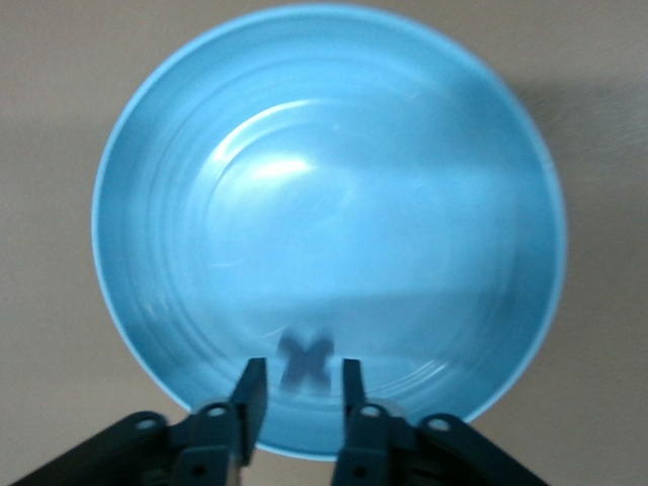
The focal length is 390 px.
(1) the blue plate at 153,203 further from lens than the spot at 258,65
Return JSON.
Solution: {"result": true}
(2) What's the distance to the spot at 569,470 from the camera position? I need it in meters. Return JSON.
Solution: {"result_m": 0.208}
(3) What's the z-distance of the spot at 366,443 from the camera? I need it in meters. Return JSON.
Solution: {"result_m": 0.097}
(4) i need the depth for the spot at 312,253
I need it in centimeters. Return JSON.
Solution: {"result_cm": 18.6}
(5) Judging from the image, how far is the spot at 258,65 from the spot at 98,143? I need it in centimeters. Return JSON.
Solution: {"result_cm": 9.1}
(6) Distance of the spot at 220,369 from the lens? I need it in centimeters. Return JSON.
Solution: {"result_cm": 20.2}
